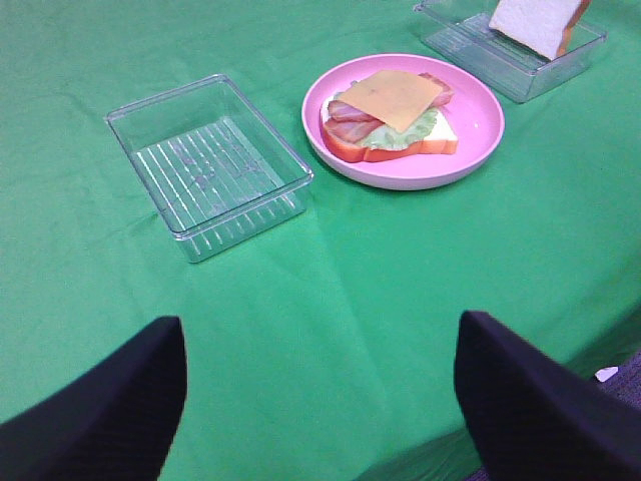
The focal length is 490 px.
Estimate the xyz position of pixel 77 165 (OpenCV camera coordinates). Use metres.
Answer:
(-0.251, -0.055, 0.520)

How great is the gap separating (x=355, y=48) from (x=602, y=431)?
64.4cm

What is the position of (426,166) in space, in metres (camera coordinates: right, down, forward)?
(0.110, -0.053, 0.506)

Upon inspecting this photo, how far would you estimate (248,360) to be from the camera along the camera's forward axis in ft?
1.24

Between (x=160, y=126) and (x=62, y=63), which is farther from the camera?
(x=62, y=63)

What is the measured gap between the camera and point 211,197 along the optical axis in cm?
48.6

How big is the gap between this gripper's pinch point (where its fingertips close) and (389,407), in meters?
0.26

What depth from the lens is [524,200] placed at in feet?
1.57

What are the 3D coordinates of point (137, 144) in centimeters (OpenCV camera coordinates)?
(-19.4, -7.9, 53.2)

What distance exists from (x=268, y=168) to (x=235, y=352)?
0.20m

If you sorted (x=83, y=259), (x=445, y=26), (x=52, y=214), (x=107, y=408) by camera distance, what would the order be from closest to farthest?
1. (x=107, y=408)
2. (x=83, y=259)
3. (x=52, y=214)
4. (x=445, y=26)

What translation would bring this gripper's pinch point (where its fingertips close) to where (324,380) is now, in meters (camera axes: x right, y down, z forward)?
(0.004, 0.088, 0.246)

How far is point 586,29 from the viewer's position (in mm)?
601

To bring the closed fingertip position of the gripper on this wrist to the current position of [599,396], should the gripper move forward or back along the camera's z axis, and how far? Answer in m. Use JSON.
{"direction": "back", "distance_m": 0.040}

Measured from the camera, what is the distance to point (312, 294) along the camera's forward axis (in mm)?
414

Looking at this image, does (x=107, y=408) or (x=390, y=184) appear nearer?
(x=107, y=408)

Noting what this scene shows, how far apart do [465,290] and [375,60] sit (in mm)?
306

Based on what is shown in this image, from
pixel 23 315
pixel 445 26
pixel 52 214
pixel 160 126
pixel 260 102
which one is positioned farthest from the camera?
pixel 445 26

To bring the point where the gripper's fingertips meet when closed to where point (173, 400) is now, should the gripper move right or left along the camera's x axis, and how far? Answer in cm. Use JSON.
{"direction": "left", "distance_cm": 3.2}

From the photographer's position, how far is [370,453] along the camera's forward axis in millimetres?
335

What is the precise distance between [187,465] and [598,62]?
0.64 m

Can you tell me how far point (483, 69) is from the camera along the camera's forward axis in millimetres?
608

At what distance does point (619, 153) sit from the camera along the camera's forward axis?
52.2 cm

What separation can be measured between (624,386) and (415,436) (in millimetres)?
969

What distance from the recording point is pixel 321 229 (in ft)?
1.50

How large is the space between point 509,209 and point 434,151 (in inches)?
3.80
